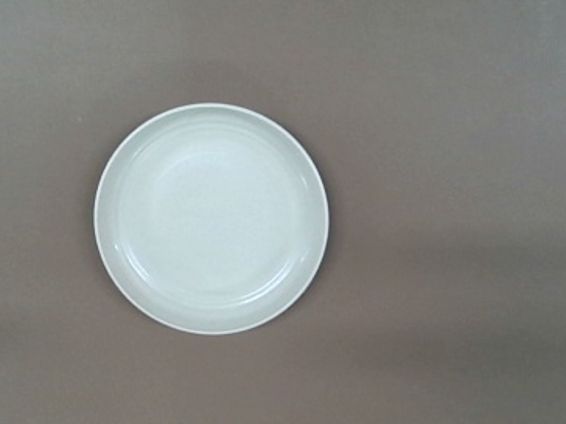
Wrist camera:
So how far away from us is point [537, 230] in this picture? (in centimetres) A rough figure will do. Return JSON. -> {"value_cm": 55}
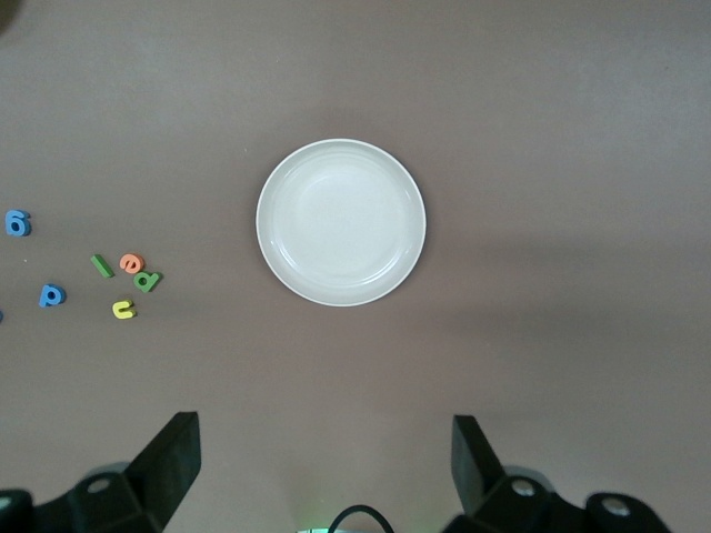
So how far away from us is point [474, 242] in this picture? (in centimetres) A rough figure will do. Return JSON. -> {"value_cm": 53}
